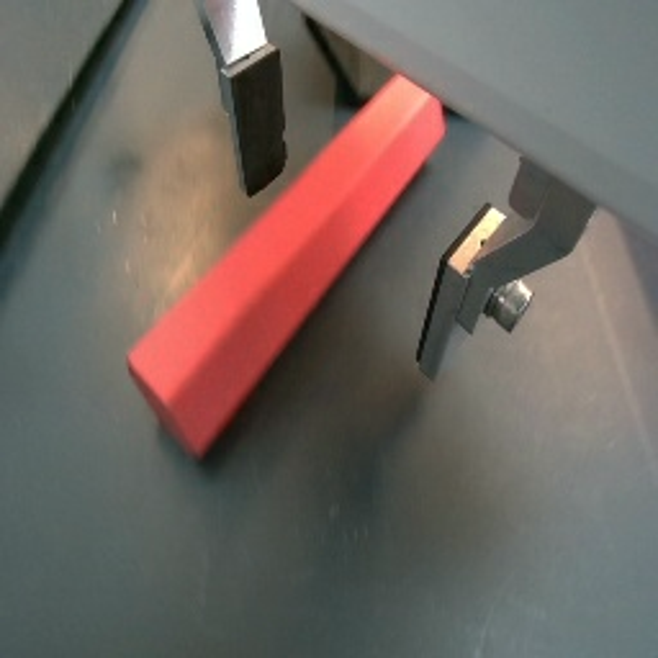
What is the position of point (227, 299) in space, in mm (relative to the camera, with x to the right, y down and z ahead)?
(-28, -7, 121)

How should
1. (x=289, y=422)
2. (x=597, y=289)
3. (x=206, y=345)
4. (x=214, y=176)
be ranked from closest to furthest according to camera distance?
(x=206, y=345), (x=289, y=422), (x=597, y=289), (x=214, y=176)

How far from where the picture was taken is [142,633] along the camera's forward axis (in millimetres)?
107

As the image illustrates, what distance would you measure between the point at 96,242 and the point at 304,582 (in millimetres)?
134

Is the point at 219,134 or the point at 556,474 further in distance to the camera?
the point at 219,134

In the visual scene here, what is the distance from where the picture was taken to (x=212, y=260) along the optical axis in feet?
0.546

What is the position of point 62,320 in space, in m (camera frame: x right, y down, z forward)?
(-0.099, -0.003, 0.152)

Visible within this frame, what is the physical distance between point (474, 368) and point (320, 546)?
2.87 inches

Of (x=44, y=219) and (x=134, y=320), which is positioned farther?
(x=44, y=219)

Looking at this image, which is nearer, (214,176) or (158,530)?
(158,530)

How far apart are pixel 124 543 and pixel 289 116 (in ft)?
0.549

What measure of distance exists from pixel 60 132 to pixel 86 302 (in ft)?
0.293

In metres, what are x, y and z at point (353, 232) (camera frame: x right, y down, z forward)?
(0.012, -0.027, 0.149)

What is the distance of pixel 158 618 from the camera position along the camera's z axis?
10.9cm

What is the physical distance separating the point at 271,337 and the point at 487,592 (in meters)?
0.085

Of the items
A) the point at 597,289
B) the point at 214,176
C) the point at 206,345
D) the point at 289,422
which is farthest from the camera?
the point at 214,176

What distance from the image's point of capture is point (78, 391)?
0.455 ft

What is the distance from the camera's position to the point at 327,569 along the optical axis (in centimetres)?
11.6

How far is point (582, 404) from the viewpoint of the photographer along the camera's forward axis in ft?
0.461

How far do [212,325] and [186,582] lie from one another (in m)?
0.055

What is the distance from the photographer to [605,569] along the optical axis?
0.117 m

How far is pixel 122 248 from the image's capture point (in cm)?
16.9

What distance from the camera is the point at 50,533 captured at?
0.118 m
